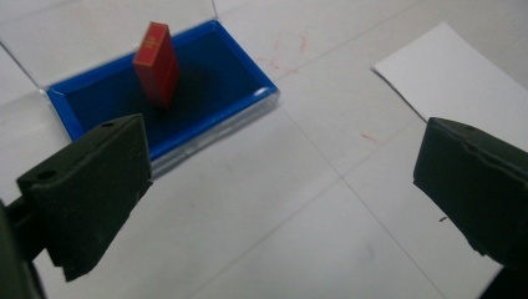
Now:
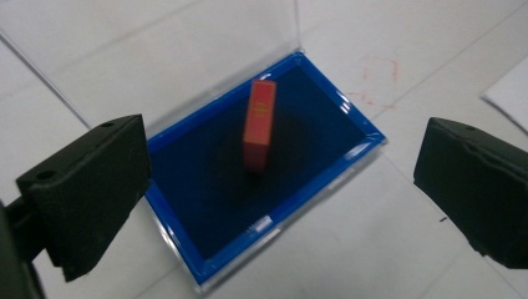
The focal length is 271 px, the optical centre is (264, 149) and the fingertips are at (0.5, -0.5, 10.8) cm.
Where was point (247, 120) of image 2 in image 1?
[139, 50]
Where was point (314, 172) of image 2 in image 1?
[212, 110]
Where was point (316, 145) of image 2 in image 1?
[218, 91]
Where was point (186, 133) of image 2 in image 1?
[106, 76]
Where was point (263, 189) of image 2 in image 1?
[166, 121]
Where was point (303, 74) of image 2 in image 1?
[217, 38]
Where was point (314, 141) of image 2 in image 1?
[216, 88]
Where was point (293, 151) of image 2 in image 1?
[197, 94]
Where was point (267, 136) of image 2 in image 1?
[152, 60]
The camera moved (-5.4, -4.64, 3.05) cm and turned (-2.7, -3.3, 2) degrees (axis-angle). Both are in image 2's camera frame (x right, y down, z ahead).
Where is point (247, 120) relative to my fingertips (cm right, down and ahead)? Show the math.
Same point in image 1: (139, 50)
Lens distortion: small
With the camera's turn undone = (139, 50) rotated by (2.7, 3.3, -2) degrees = (152, 42)
Disparity in x = 152 - 247 = -95 px
Pixels from centre = 152 - 264 = -112 px
Depth = (focal length * move right - pixels from centre * move ahead) / disparity = (271 * (-5.4) - (-112) * 3.05) / (-95) = (-1463.4 - (-341.6)) / (-95) = -1121.8 / (-95) = 11.8 cm
Right of the camera = (x - centre x) * depth / focal length = (247 - 264) * 11.8 / 271 = -0.7 cm
Down from the camera = (y - centre y) * depth / focal length = (120 - 149) * 11.8 / 271 = -1.3 cm
Offset = (right, down, depth) - fingertips = (-0.7, -1.3, 11.8) - (0.5, -0.5, 10.8) = (-1.2, -0.8, 1.0) cm
Is that point where the fingertips would close? maybe
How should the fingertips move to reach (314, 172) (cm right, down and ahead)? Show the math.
Same point in image 1: (212, 110)
Lens distortion: small
With the camera's turn undone = (212, 110) rotated by (2.7, 3.3, -2) degrees = (226, 99)
Disparity in x = 226 - 314 = -88 px
Pixels from centre = 226 - 264 = -38 px
Depth = (focal length * move right - pixels from centre * move ahead) / disparity = (271 * (-5.4) - (-38) * 3.05) / (-88) = (-1463.4 - (-115.9)) / (-88) = -1347.5 / (-88) = 15.3 cm
Right of the camera = (x - centre x) * depth / focal length = (314 - 264) * 15.3 / 271 = 2.8 cm
Down from the camera = (y - centre y) * depth / focal length = (172 - 149) * 15.3 / 271 = 1.3 cm
Offset = (right, down, depth) - fingertips = (2.8, 1.3, 15.3) - (0.5, -0.5, 10.8) = (2.3, 1.8, 4.5) cm
Is that point where the fingertips would close? no
